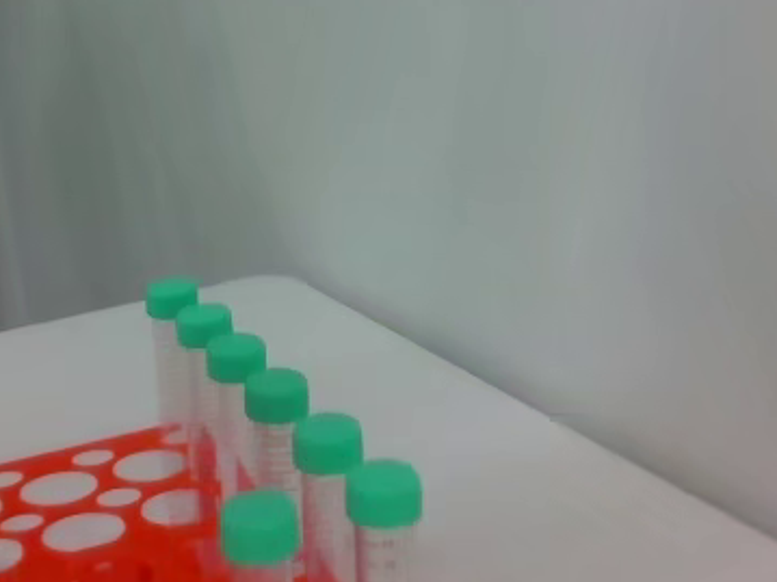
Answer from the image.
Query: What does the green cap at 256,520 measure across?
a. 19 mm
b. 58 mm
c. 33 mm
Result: a
